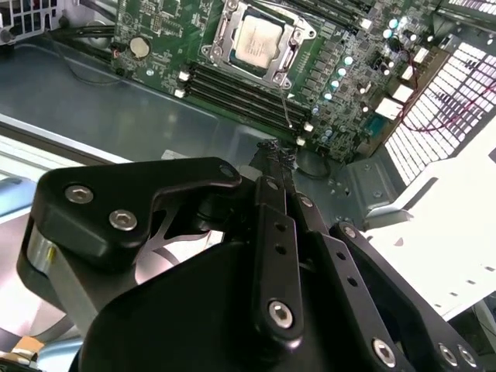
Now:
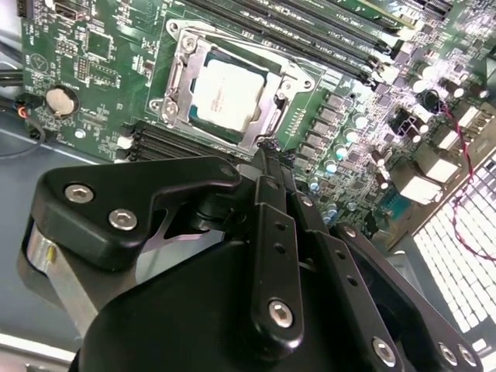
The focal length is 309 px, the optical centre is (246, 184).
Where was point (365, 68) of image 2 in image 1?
[350, 21]
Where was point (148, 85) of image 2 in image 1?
[201, 35]
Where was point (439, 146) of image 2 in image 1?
[402, 76]
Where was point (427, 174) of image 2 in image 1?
[393, 96]
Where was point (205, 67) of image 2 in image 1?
[243, 20]
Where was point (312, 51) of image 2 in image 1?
[315, 9]
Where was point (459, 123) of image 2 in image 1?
[414, 59]
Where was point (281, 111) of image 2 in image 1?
[293, 52]
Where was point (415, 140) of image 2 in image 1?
[385, 73]
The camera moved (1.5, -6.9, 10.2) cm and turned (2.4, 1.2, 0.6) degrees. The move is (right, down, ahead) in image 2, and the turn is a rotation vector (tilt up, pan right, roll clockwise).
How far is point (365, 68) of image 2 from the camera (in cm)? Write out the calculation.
Match in image 1: (350, 21)
Lens distortion: small
With the camera's turn undone = (350, 21) rotated by (-2.4, -1.2, -0.6) degrees = (339, 37)
Shift in y = 37 - 68 = -31 px
Pixels from centre = 37 - 184 = -147 px
Depth = (focal length × move down - pixels from centre × move ahead) / shift = (309 × (-6.9) - (-147) × 10.2) / (-31) = (-2132.1 - (-1499.4)) / (-31) = -632.7 / (-31) = 20.4 cm
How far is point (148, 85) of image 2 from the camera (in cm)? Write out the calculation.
Match in image 1: (201, 35)
Lens distortion: small
With the camera's turn undone = (201, 35) rotated by (-2.4, -1.2, -0.6) degrees = (194, 51)
Shift in x = 194 - 148 = 46 px
Pixels from centre = 194 - 246 = -52 px
Depth = (focal length × move right - pixels from centre × move ahead) / shift = (309 × 1.5 - (-52) × 10.2) / 46 = (463.5 - (-530.4)) / 46 = 993.9 / 46 = 21.6 cm
